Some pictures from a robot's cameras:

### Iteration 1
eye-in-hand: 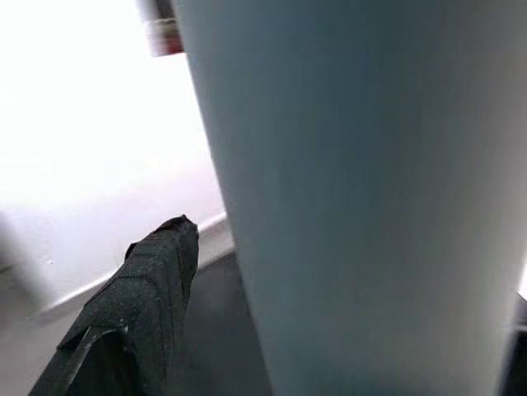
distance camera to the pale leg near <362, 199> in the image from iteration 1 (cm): 4.5

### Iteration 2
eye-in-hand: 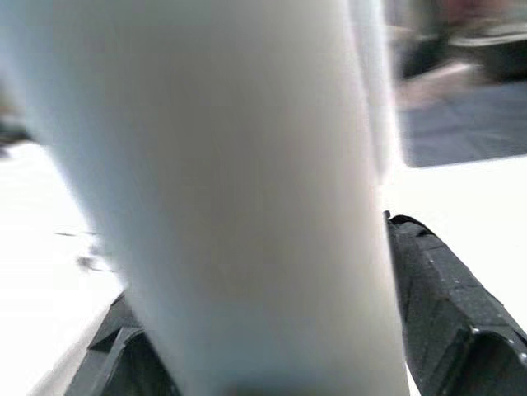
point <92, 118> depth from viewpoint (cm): 6.5
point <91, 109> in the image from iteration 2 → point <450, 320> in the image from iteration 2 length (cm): 7.7

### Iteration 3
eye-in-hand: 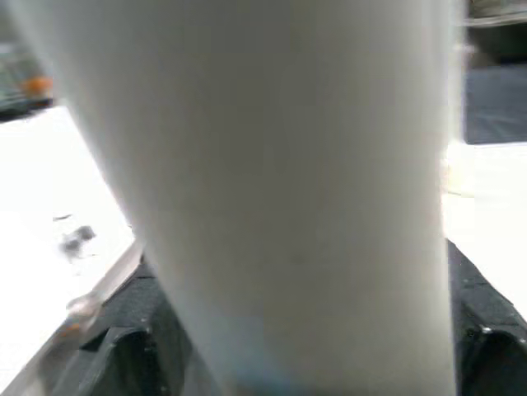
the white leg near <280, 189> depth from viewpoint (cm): 5.3
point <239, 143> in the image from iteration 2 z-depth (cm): 6.0

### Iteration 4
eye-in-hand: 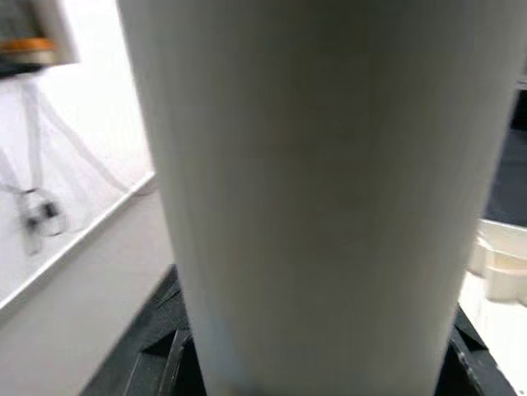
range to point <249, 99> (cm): 4.6
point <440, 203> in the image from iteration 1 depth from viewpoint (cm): 4.6
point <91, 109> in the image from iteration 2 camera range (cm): 6.3
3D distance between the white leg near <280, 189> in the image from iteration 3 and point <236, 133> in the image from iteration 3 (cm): 1.1
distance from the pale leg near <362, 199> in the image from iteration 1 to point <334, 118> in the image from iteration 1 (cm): 1.1
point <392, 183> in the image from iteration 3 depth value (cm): 5.5
